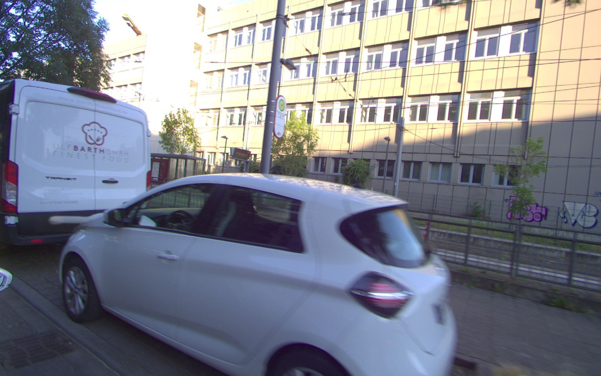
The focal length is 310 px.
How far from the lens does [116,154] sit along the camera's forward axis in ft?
16.0

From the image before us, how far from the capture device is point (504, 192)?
22.0m

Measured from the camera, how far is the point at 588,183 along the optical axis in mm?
19646

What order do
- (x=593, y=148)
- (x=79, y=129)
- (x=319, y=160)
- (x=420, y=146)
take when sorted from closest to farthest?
(x=79, y=129) → (x=593, y=148) → (x=420, y=146) → (x=319, y=160)

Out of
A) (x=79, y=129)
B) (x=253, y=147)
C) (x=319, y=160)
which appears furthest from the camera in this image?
(x=253, y=147)

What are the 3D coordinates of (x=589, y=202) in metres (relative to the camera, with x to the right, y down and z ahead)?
(18.25, 0.39, 19.57)

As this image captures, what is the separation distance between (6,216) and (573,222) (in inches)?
1050

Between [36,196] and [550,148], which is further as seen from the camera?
[550,148]

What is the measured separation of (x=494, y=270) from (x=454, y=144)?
21.0 metres

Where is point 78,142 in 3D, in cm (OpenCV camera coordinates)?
(-321, -75, 443)

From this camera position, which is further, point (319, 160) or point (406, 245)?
point (319, 160)

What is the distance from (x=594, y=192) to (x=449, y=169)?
859 cm

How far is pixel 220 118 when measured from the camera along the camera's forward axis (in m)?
37.6

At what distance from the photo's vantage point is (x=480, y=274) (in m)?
5.52

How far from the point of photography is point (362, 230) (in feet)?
6.24

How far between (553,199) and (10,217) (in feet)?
86.3

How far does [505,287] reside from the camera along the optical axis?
204 inches

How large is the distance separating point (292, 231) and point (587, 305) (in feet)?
16.3

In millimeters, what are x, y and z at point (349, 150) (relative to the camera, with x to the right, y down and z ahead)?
(4366, -4050, 28362)

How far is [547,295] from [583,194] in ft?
67.4

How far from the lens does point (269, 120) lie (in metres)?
8.36

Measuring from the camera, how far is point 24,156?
3958mm

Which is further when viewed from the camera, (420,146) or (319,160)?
(319,160)
